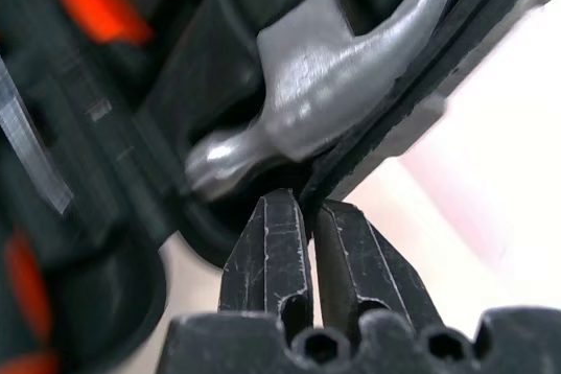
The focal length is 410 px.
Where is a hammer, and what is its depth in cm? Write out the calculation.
Position in the image: (343, 83)
Endpoints: (287, 13), (370, 114)
Apparent size = √((370 - 287)² + (114 - 13)²) = 131 px
Physical size ≈ 3.2 cm
Distance from the camera = focal length × physical size / apparent size = 410 × 3.2 / 131 = 10.0 cm
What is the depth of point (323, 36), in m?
0.094
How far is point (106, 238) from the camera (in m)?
0.127
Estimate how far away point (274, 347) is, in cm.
5.0
